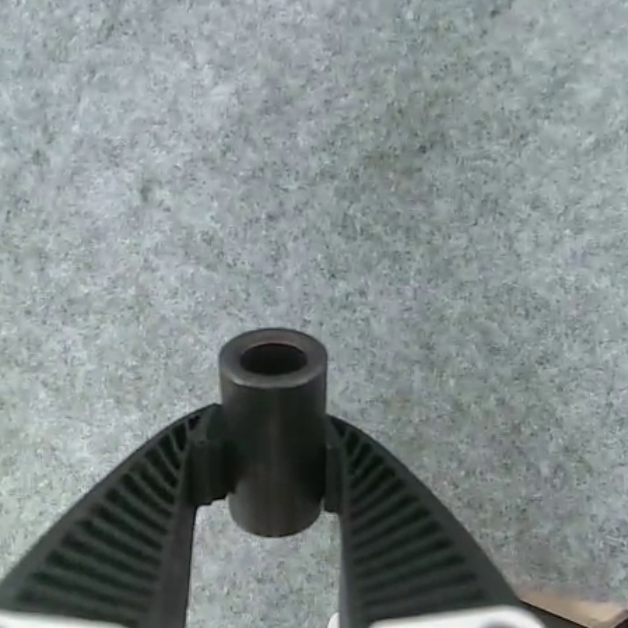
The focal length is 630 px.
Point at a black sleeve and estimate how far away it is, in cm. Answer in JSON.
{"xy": [272, 411], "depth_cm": 11.4}
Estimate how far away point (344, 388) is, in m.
0.237
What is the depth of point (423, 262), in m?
0.234
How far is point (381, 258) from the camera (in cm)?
23.6
